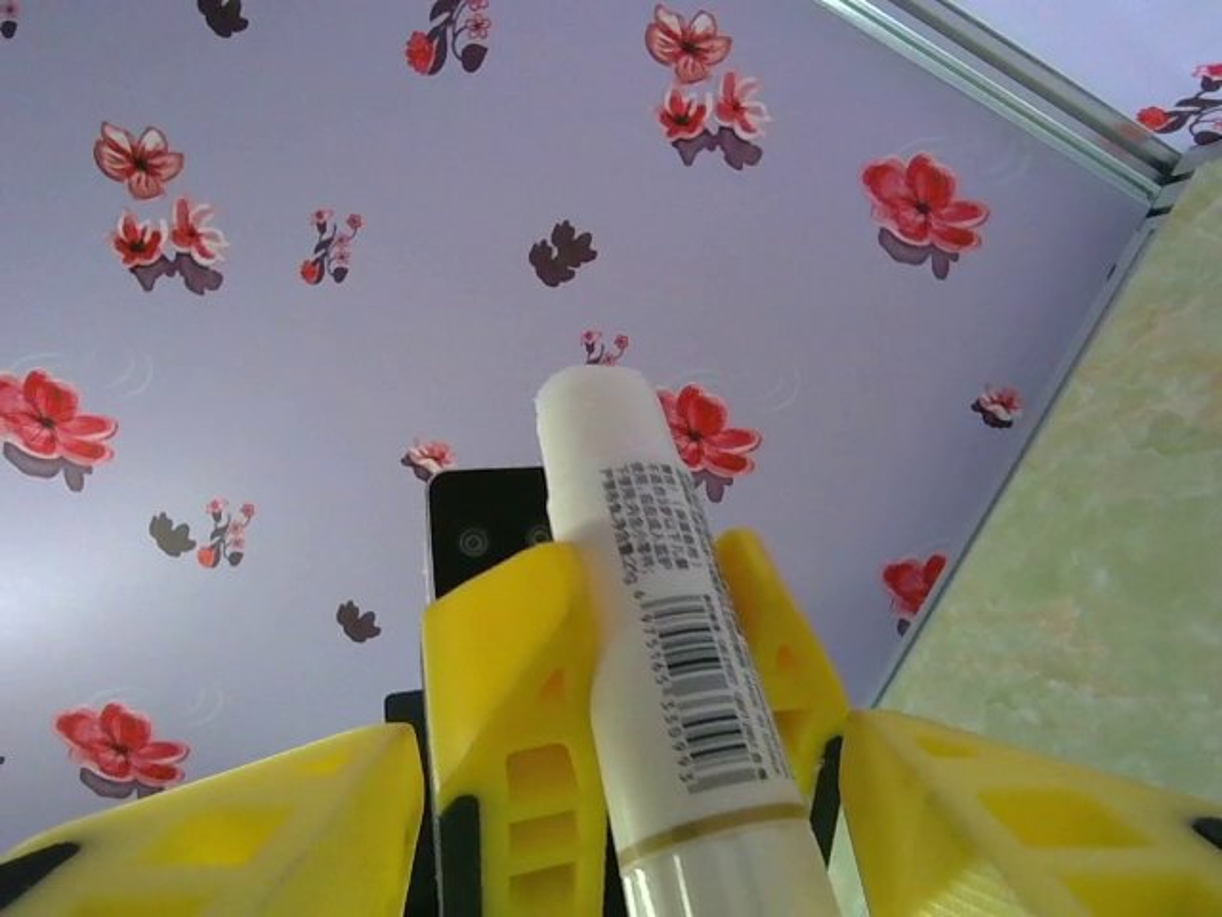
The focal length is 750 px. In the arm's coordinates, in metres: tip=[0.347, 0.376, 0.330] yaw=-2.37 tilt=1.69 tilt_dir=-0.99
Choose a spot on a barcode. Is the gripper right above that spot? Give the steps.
Barcode: pixel (711, 734)
Going straight down, the gripper lands at: (633, 753)
Error right in the picture ≈ 0.007 m
Error up in the picture ≈ 0.000 m
Picture right, in the arm's axes = (cos(yaw), sin(yaw)) = (cos(-2.37), sin(-2.37)) = (-0.717, -0.697)
Picture up, in the arm's axes = (-sin(yaw), cos(yaw)) = (0.697, -0.717)
Move = error right × picture right + error up × picture up = 0.007 × (-0.717, -0.697) + 0.000 × (0.697, -0.717) = (-0.005, -0.005) m
Target = tip + move = (0.347, 0.376) + (-0.005, -0.005) = (0.342, 0.371) m
Length of the move = √((-0.005)² + (-0.005)²) = 0.007 m
Lined up (within 0.02 m)? 0.007 < 0.02, so yes
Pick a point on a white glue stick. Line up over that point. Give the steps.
White glue stick: pixel (715, 839)
Going straight down, the gripper lands at: (633, 753)
Error right in the picture ≈ -0.001 m
Error up in the picture ≈ -0.009 m
Picture right, in the arm's axes = (cos(yaw), sin(yaw)) = (cos(-2.37), sin(-2.37)) = (-0.717, -0.697)
Picture up, in the arm's axes = (-sin(yaw), cos(yaw)) = (0.697, -0.717)
Move = error right × picture right + error up × picture up = -0.001 × (-0.717, -0.697) + (-0.009) × (0.697, -0.717) = (-0.006, 0.007) m
Target = tip + move = (0.347, 0.376) + (-0.006, 0.007) = (0.341, 0.383) m
Length of the move = √((-0.006)² + 0.007²) = 0.009 m
Lined up before moving (within 0.02 m)? 0.009 < 0.02, so yes
